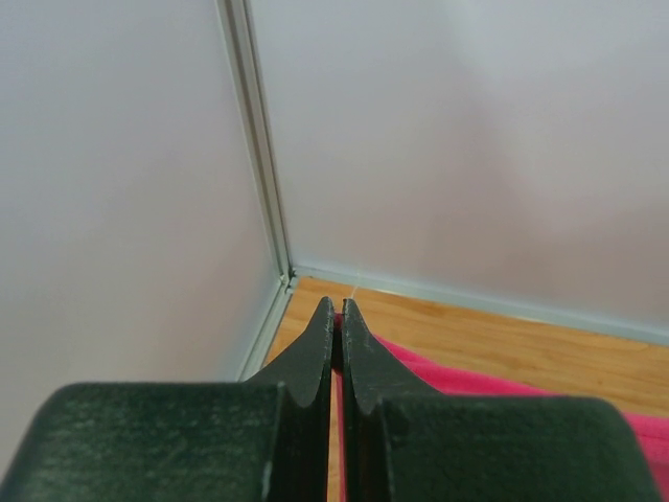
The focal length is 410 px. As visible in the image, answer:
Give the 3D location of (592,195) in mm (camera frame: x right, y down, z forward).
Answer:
(352, -83, 568)

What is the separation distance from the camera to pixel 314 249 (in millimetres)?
811

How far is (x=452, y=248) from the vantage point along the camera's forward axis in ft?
2.339

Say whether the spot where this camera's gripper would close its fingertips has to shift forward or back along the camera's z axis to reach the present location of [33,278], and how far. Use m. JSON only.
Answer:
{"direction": "forward", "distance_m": 0.164}

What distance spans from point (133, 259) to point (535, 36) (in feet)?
1.634

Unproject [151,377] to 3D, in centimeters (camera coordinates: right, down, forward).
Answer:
(-22.9, 14.8, 48.7)

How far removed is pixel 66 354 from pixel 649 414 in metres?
0.795

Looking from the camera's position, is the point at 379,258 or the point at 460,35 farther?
the point at 379,258

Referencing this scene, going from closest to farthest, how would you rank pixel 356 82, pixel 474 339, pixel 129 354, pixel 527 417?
pixel 527 417 < pixel 129 354 < pixel 356 82 < pixel 474 339

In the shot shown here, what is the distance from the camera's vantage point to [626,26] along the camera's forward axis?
42.1cm

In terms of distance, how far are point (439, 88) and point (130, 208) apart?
1.280 feet

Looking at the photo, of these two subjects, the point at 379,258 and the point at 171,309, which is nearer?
the point at 171,309

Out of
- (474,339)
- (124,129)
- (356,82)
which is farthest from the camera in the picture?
(474,339)

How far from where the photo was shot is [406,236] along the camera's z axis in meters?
0.721

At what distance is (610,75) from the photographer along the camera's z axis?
1.495 feet

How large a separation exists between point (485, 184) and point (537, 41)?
0.664 feet

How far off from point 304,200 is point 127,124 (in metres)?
0.367

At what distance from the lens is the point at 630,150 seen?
1.673 feet

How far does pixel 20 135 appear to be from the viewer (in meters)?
0.285

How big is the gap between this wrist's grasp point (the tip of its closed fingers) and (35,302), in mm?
295

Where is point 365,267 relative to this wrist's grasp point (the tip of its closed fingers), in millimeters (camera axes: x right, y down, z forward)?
(48, 5, 660)

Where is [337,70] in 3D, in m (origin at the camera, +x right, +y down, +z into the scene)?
(-0.006, -0.240, 0.531)

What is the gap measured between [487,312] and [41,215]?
0.695 meters

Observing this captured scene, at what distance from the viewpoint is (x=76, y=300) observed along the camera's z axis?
35.8 centimetres

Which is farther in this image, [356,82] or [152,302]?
[356,82]

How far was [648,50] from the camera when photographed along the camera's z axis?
431 mm

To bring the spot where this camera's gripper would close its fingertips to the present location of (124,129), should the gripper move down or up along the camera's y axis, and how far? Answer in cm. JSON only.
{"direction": "up", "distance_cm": 13.7}
